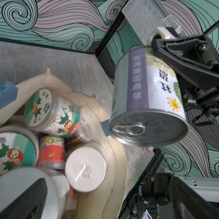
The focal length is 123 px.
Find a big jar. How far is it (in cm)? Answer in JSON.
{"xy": [148, 95], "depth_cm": 10.6}
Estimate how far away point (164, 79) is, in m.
0.115
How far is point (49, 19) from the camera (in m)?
0.533
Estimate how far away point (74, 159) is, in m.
0.259
